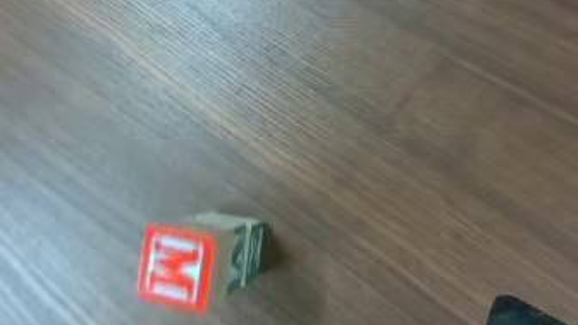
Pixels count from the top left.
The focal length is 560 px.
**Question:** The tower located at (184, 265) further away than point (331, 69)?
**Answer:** No.

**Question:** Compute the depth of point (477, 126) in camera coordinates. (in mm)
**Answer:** Around 293 millimeters.

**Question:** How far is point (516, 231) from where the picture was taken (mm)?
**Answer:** Around 290 millimeters.

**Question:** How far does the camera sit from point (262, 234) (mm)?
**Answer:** Around 309 millimeters.

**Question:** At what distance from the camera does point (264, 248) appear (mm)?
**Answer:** Around 311 millimeters.

